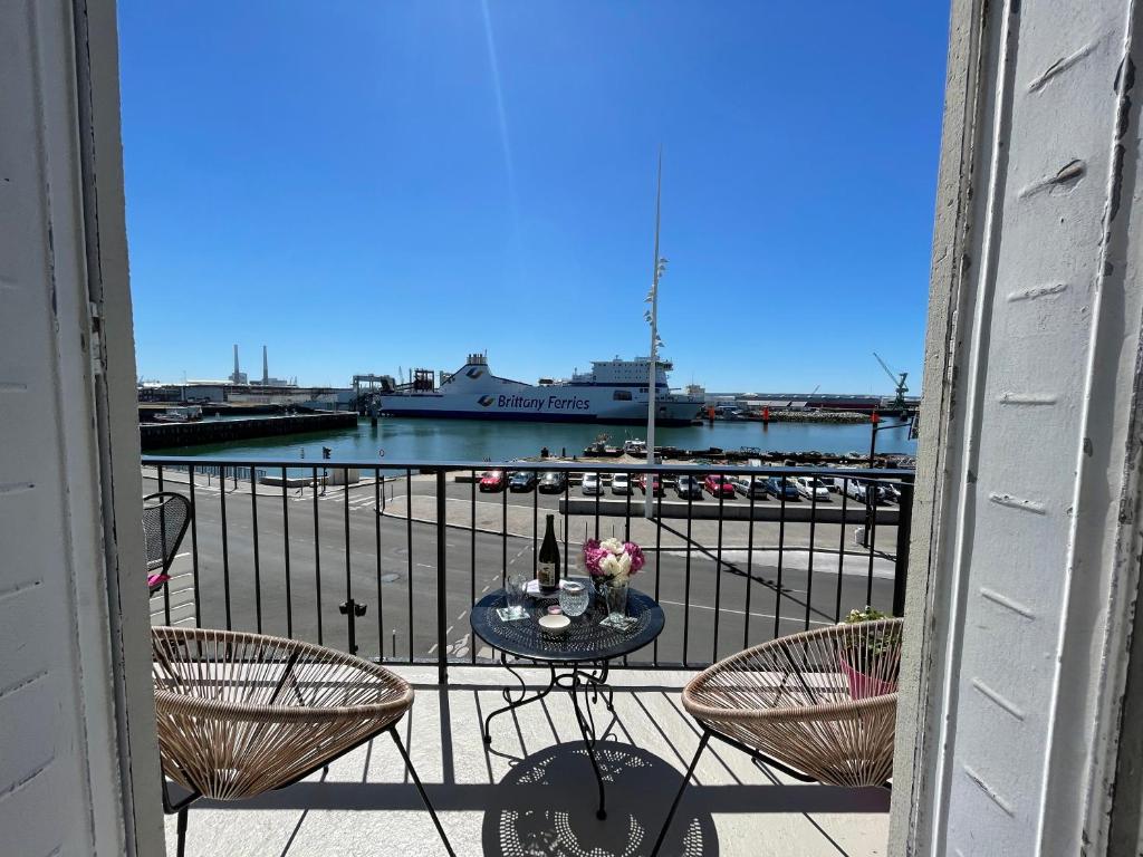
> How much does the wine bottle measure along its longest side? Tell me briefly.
Roughly 0.29 m at its longest.
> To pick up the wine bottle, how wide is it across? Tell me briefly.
Somewhere near 0.08 m.
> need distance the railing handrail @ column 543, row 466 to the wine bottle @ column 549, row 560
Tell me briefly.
About 0.42 m.
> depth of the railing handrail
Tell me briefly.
Maybe 2.38 m.
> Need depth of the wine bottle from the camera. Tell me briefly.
Roughly 2.13 m.
